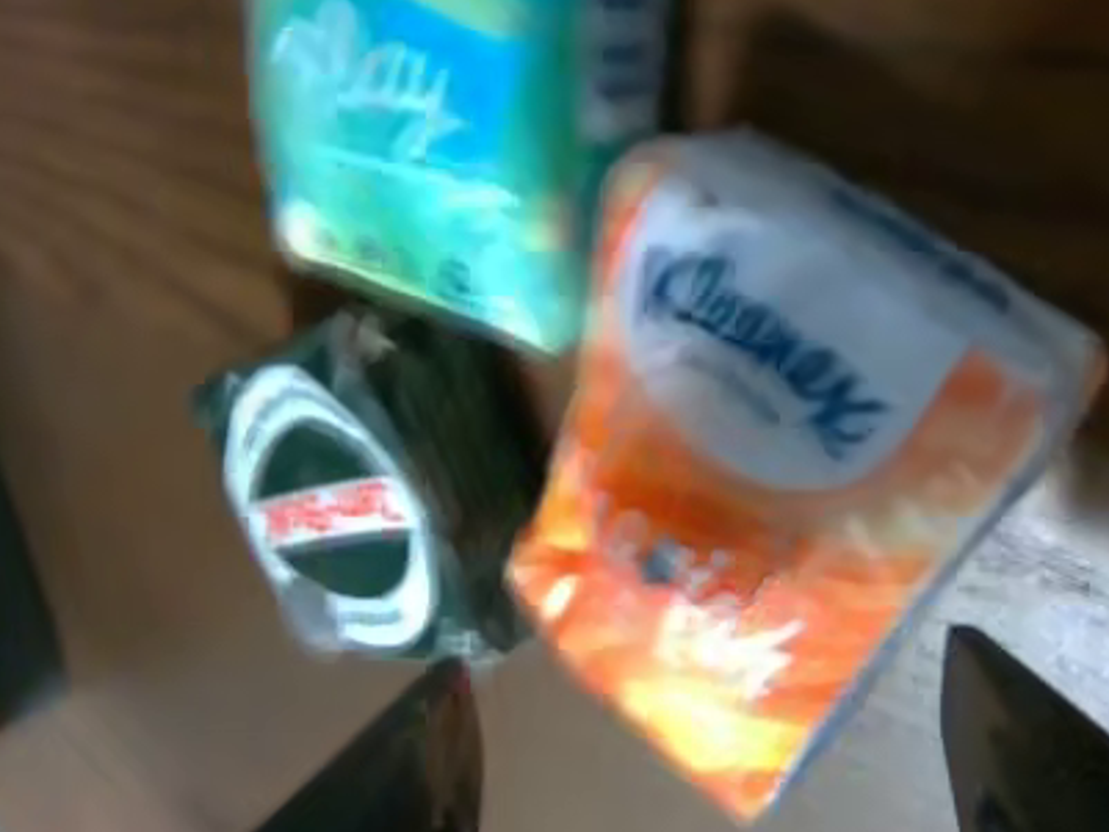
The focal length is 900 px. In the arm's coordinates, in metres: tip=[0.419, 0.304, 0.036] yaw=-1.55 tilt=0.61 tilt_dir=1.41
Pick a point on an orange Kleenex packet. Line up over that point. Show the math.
Orange Kleenex packet: pixel (792, 424)
Going straight down, the gripper lands at: (744, 661)
Gap right in the picture ~ 0.004 m
Gap up in the picture ~ 0.031 m
Picture right, in the arm's axes = (cos(yaw), sin(yaw)) = (cos(-1.55), sin(-1.55)) = (0.021, -1.000)
Picture up, in the arm's axes = (-sin(yaw), cos(yaw)) = (1.000, 0.021)
Move = gap right * picture right + gap up * picture up = 0.004 * (0.021, -1.000) + 0.031 * (1.000, 0.021) = (0.031, -0.003) m
Target = tip + move = (0.419, 0.304) + (0.031, -0.003) = (0.450, 0.301) m
Length of the move = sqrt(0.031**2 + (-0.003)**2) = 0.031 m
Already lined up (within 0.02 m)? 0.031 >= 0.02, so no
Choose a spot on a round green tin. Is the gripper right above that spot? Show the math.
Round green tin: pixel (338, 498)
Going straight down, the gripper lands at: (744, 661)
Gap right in the picture ~ -0.088 m
Gap up in the picture ~ -0.006 m, after correcting for the viewing angle (in raw pixels, the point is above the landing spot)
Picture right, in the arm's axes = (cos(yaw), sin(yaw)) = (cos(-1.55), sin(-1.55)) = (0.021, -1.000)
Picture up, in the arm's axes = (-sin(yaw), cos(yaw)) = (1.000, 0.021)
Move = gap right * picture right + gap up * picture up = -0.088 * (0.021, -1.000) + (-0.006) * (1.000, 0.021) = (-0.008, 0.088) m
Target = tip + move = (0.419, 0.304) + (-0.008, 0.088) = (0.411, 0.392) m
Length of the move = sqrt((-0.008)**2 + 0.088**2) = 0.088 m
Lined up (within 0.02 m)? 0.088 >= 0.02, so no
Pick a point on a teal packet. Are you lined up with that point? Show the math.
Teal packet: pixel (430, 89)
Going straight down, the gripper lands at: (744, 661)
Gap right in the picture ~ -0.043 m
Gap up in the picture ~ 0.064 m
Picture right, in the arm's axes = (cos(yaw), sin(yaw)) = (cos(-1.55), sin(-1.55)) = (0.021, -1.000)
Picture up, in the arm's axes = (-sin(yaw), cos(yaw)) = (1.000, 0.021)
Move = gap right * picture right + gap up * picture up = -0.043 * (0.021, -1.000) + 0.064 * (1.000, 0.021) = (0.063, 0.044) m
Target = tip + move = (0.419, 0.304) + (0.063, 0.044) = (0.482, 0.348) m
Length of the move = sqrt(0.063**2 + 0.044**2) = 0.077 m
Lined up (within 0.02 m)? 0.077 >= 0.02, so no
